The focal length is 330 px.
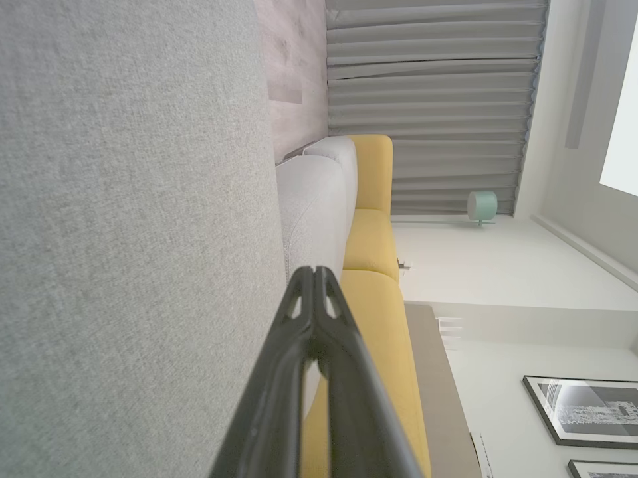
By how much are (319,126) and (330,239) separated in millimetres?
2208

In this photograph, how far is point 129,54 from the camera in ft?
0.54

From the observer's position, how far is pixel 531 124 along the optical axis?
3268mm

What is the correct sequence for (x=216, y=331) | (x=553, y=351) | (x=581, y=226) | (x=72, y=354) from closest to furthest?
1. (x=72, y=354)
2. (x=216, y=331)
3. (x=553, y=351)
4. (x=581, y=226)

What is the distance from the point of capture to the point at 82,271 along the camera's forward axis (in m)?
0.14

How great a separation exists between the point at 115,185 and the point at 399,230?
327.4 cm

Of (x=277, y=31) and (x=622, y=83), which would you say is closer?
(x=277, y=31)

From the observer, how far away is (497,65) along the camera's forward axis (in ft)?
10.42

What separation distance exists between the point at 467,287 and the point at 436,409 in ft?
3.63

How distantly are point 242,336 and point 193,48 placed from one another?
234 millimetres

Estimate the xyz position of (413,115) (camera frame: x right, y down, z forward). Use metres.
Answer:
(0.983, -1.299, 3.453)

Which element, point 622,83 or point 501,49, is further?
point 501,49

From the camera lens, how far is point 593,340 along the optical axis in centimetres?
194.7

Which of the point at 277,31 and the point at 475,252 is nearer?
the point at 277,31

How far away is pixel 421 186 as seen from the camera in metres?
3.69

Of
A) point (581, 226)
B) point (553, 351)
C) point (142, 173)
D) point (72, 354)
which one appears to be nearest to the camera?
point (72, 354)

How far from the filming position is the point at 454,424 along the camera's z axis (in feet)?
3.96

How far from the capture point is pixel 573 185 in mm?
2991

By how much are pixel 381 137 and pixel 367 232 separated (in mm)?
1013

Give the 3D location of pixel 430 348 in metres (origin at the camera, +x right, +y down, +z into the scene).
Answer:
(0.570, 0.560, 1.641)

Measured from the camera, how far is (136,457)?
0.536 ft

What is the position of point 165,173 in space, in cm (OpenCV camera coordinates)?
(-9.1, -3.9, 19.1)

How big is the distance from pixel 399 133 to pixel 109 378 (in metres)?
3.72
